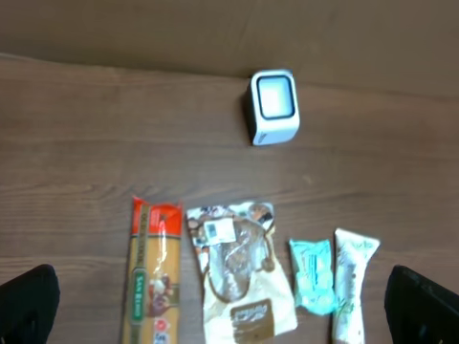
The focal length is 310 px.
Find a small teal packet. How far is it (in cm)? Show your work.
Position in the image: (315, 294)
Edges: (309, 242), (316, 313)
Size in the image = √((316 − 309)² + (313 − 242)²) = 71 px
Actual size ≈ 11.9 cm
Depth = focal length × actual size ÷ size in the image = 310 × 11.9 ÷ 71 = 52.0 cm
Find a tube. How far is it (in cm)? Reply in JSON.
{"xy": [357, 247], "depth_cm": 55.8}
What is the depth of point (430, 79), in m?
0.70
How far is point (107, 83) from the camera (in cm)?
61.7
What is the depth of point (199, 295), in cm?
51.2
